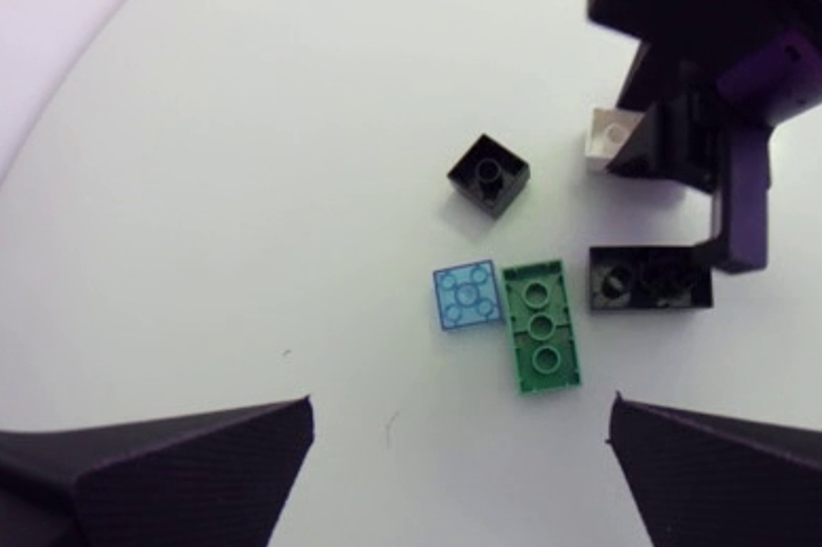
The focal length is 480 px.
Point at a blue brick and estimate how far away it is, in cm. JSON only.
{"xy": [463, 296], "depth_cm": 24.1}
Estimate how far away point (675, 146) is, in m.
0.163
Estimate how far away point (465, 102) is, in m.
0.278
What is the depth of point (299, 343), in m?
0.274
